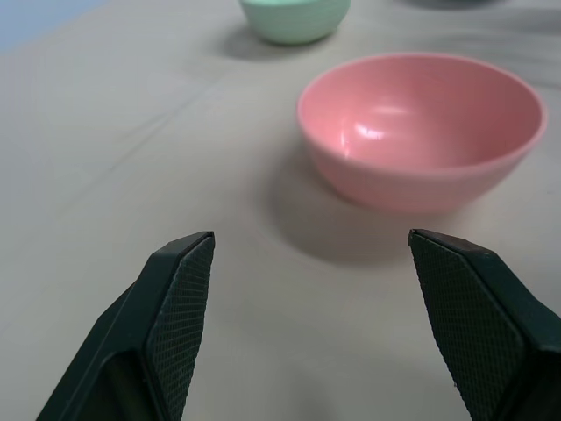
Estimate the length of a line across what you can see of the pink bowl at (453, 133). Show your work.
Actual span ≈ 12.2 cm
Endpoints: (303, 133), (542, 133)
Span in the image = 542 - 303 = 239 px
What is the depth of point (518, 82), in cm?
19.6
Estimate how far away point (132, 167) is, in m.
0.28
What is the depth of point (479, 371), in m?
0.07
